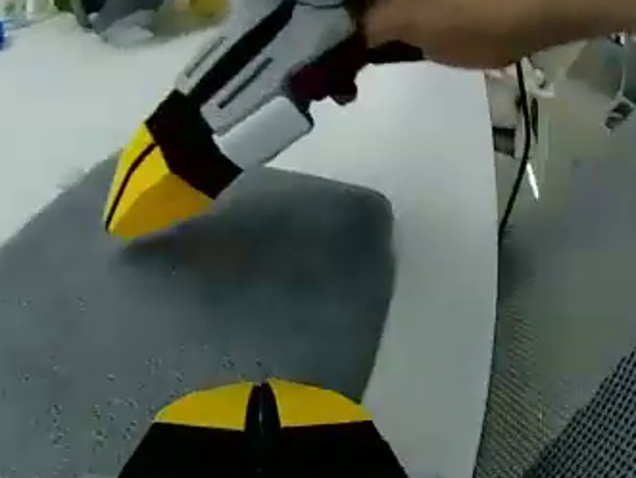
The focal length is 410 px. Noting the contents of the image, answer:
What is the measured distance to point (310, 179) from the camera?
25.6 cm

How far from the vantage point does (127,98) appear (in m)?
0.33

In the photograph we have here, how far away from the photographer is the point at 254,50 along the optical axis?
164 millimetres

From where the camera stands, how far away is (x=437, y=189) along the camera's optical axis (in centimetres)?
30.4

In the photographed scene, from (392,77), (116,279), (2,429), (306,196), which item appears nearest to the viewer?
(2,429)

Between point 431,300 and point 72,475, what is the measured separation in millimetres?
192

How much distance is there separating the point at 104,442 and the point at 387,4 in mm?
192

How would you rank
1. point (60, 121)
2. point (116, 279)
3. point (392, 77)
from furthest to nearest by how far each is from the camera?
point (392, 77) → point (60, 121) → point (116, 279)

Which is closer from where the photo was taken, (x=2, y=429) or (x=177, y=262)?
(x=2, y=429)

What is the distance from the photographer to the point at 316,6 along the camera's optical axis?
0.13 meters

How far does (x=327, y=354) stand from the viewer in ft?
0.58

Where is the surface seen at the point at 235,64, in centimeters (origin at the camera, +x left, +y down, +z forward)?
(3.6, -7.6, 16.4)

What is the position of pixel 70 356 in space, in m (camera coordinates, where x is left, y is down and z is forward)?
(0.101, 0.052, 0.141)

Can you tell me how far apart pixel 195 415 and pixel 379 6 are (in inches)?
5.68

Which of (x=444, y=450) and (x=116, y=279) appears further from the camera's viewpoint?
(x=116, y=279)

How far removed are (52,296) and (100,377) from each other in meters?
0.05

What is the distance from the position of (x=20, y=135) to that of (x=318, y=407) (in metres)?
0.32

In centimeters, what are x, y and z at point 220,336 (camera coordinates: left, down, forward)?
(4.1, 4.3, 16.7)

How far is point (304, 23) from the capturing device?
135mm

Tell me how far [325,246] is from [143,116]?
208 mm

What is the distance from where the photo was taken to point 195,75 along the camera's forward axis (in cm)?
16.5

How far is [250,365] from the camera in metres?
0.16

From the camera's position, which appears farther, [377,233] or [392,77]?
[392,77]
